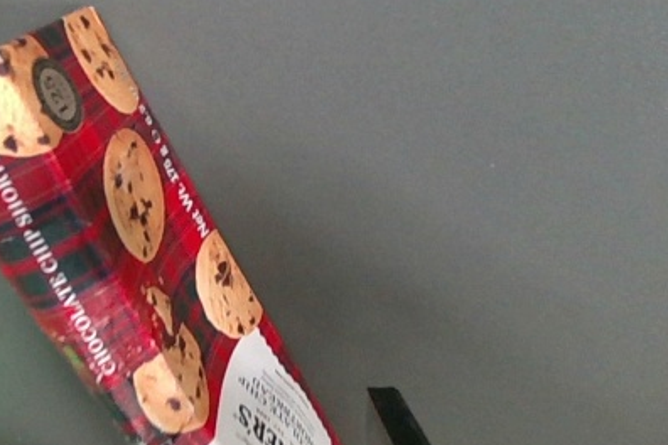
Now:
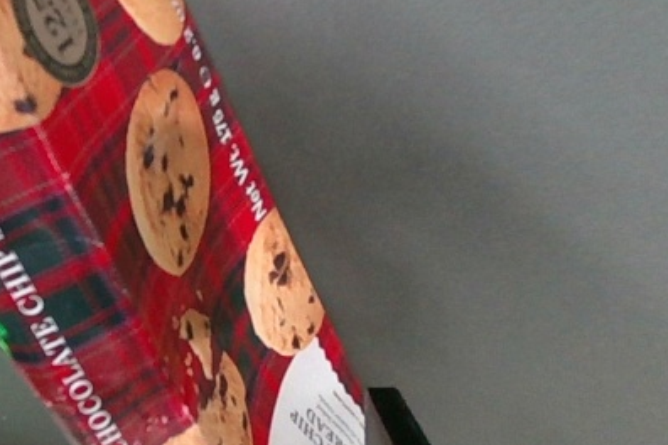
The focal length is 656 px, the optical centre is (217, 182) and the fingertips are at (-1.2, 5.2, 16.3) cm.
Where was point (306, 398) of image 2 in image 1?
[251, 370]
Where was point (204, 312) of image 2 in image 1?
[166, 293]
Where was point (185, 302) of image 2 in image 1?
[150, 281]
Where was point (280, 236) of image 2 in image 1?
[222, 250]
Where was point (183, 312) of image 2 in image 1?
[148, 286]
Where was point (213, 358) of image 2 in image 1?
[173, 323]
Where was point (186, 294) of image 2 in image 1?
[150, 276]
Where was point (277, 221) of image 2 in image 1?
[218, 239]
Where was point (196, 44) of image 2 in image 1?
[148, 115]
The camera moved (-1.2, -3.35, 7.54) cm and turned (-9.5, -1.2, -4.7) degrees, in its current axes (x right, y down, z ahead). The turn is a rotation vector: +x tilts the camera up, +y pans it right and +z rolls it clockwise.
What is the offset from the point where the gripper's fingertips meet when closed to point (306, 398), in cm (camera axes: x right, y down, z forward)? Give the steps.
Same point in image 1: (251, 370)
Lens distortion: small
With the camera's turn undone = (251, 370) rotated by (9.5, 1.2, 4.7) degrees = (253, 259)
Disparity in y = 259 - 398 = -139 px
Pixels from centre = 259 - 182 = 77 px
Depth = (focal length * move down - pixels from centre * move ahead) / disparity = (656 * (-3.35) - 77 * 7.54) / (-139) = (-2197.6 - 580.58) / (-139) = -2778.18 / (-139) = 20.0 cm
Right of the camera = (x - centre x) * depth / focal length = (306 - 217) * 20.0 / 656 = 2.7 cm
Down from the camera = (y - centre y) * depth / focal length = (398 - 182) * 20.0 / 656 = 6.6 cm
From the fingertips = (right, down, depth) - fingertips = (2.7, 6.6, 20.0) - (-1.2, 5.2, 16.3) = (3.9, 1.4, 3.7) cm
If I closed now, would that point be between the fingertips? no
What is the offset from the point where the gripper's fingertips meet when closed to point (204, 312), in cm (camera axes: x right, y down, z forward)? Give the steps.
Same point in image 1: (166, 293)
Lens distortion: small
With the camera's turn undone = (166, 293) rotated by (9.5, 1.2, 4.7) degrees = (176, 179)
Disparity in y = 179 - 312 = -133 px
Pixels from centre = 179 - 182 = -3 px
Depth = (focal length * move down - pixels from centre * move ahead) / disparity = (656 * (-3.35) - (-3) * 7.54) / (-133) = (-2197.6 - (-22.62)) / (-133) = -2174.98 / (-133) = 16.4 cm
Right of the camera = (x - centre x) * depth / focal length = (204 - 217) * 16.4 / 656 = -0.3 cm
Down from the camera = (y - centre y) * depth / focal length = (312 - 182) * 16.4 / 656 = 3.2 cm
From the fingertips = (right, down, depth) - fingertips = (-0.3, 3.2, 16.4) - (-1.2, 5.2, 16.3) = (0.9, -2.0, 0.1) cm
If I closed now, would that point be between the fingertips? no
